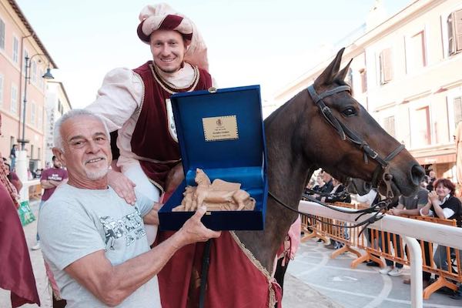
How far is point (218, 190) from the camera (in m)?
1.475
